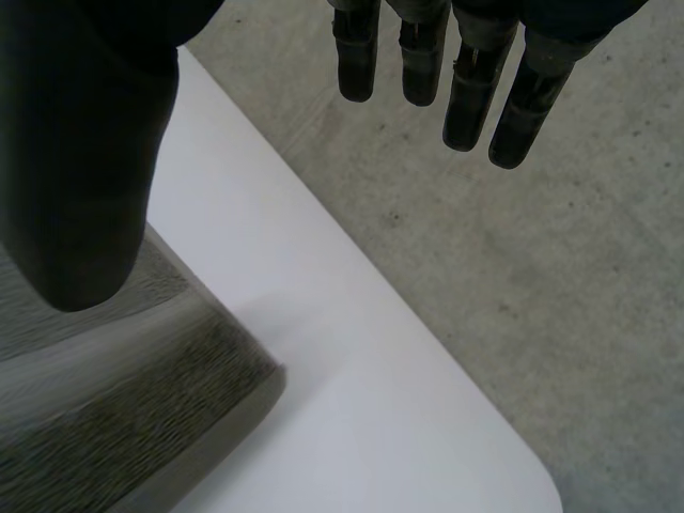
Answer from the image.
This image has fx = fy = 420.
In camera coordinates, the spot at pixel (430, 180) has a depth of 61.0 cm.
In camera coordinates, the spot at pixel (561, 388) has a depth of 57.9 cm.
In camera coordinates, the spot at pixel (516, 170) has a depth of 56.1 cm.
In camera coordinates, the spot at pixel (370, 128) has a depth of 63.4 cm.
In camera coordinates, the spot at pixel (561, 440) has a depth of 58.8 cm.
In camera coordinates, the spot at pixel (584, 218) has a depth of 53.9 cm.
